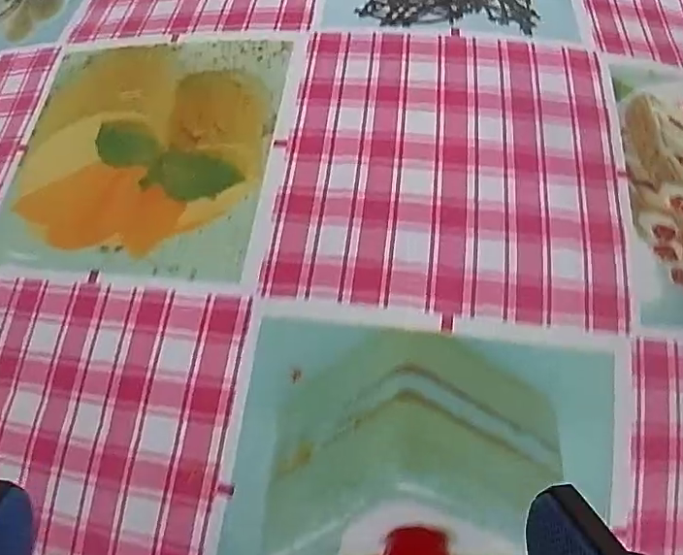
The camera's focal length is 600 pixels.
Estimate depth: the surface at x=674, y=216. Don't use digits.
Nineteen centimetres.
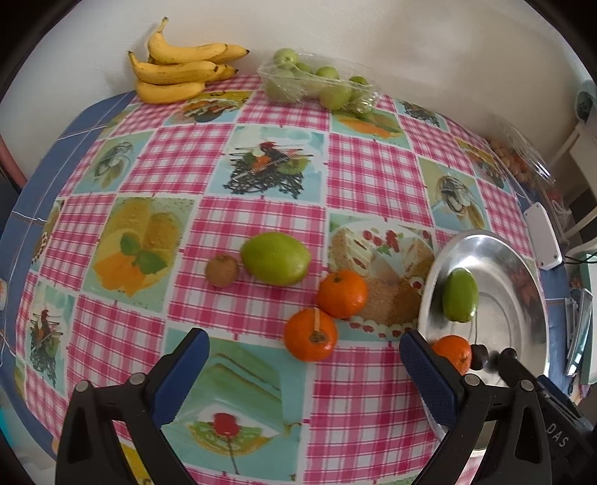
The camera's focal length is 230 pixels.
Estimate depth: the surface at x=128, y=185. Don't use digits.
Twenty centimetres.
